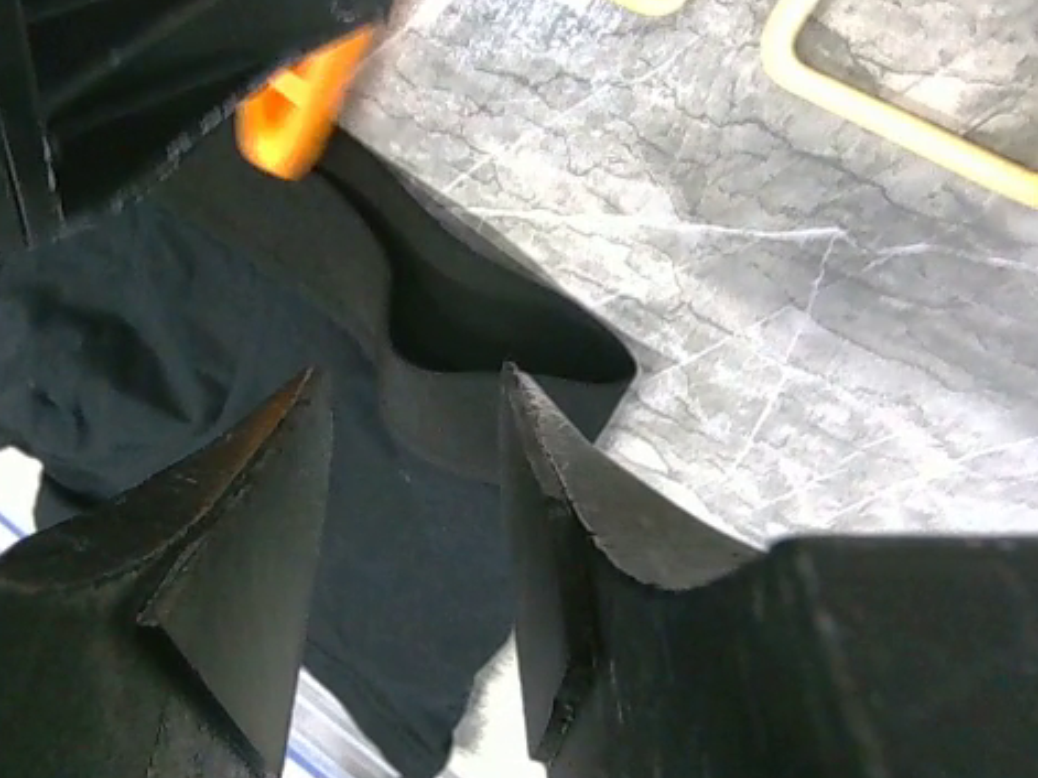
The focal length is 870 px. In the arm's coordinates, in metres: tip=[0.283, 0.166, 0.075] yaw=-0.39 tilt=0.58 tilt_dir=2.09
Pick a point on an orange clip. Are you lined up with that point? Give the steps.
Orange clip: pixel (285, 122)
Where the gripper would land: (549, 236)
Gap right in the picture ~ -0.059 m
Gap up in the picture ~ 0.023 m
Picture right, in the arm's axes = (cos(yaw), sin(yaw)) = (cos(-0.39), sin(-0.39)) = (0.925, -0.380)
Picture up, in the arm's axes = (-sin(yaw), cos(yaw)) = (0.380, 0.925)
Move = gap right * picture right + gap up * picture up = -0.059 * (0.925, -0.380) + 0.023 * (0.380, 0.925) = (-0.046, 0.044) m
Target = tip + move = (0.283, 0.166) + (-0.046, 0.044) = (0.237, 0.210) m
Length of the move = sqrt((-0.046)**2 + 0.044**2) = 0.064 m
Lined up (within 0.02 m)? 0.064 >= 0.02, so no
